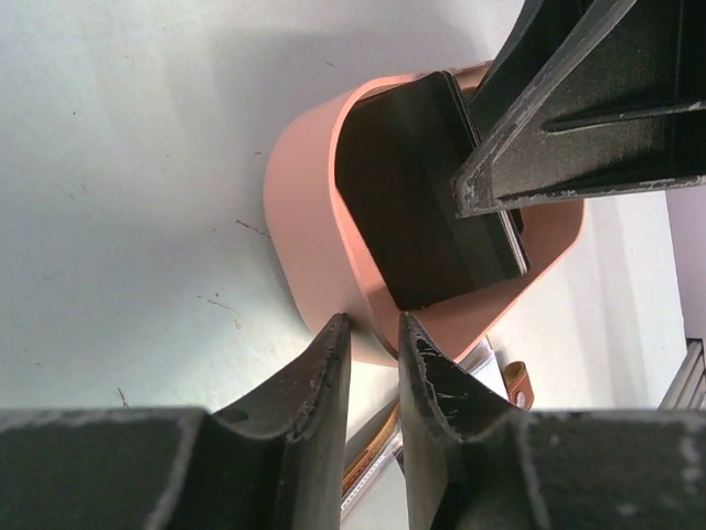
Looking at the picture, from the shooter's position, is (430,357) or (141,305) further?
(141,305)

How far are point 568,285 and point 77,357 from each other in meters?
0.315

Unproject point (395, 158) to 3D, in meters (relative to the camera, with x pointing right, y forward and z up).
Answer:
(0.016, 0.173, 0.039)

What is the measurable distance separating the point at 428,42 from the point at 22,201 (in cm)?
19.8

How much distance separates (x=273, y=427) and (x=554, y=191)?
4.69 inches

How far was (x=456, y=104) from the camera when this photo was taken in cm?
16.8

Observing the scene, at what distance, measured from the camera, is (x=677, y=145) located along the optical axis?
0.146 meters

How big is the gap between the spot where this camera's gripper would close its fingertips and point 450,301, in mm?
63

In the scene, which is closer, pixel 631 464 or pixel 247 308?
pixel 631 464

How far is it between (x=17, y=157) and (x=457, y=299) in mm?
157

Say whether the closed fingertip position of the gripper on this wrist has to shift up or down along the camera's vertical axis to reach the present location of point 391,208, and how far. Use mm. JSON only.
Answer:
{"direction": "up", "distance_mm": 40}

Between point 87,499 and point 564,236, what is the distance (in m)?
0.220

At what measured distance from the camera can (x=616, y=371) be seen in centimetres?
40.0

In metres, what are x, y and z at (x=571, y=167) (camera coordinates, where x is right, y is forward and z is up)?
(0.070, 0.148, 0.031)

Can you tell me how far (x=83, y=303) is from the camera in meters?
0.129

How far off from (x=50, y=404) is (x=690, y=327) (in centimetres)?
75.9

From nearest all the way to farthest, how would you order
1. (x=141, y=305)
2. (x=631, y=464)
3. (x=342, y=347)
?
1. (x=631, y=464)
2. (x=342, y=347)
3. (x=141, y=305)

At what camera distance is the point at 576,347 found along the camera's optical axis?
13.55 inches

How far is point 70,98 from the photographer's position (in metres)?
0.131

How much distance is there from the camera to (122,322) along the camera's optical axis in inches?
5.34

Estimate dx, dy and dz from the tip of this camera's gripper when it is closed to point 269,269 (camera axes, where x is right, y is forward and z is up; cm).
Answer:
(-3.6, 2.0, 1.7)

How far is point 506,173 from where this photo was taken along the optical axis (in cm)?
14.7

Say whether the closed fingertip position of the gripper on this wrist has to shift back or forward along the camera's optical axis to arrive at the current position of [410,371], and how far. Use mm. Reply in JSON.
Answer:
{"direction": "back", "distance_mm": 52}

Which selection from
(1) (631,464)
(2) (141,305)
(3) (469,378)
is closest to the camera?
(1) (631,464)

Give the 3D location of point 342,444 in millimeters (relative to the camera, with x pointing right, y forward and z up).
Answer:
(-2, 100, -38)

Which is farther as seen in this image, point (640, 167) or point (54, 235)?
point (640, 167)

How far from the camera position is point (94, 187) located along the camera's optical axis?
0.437 feet
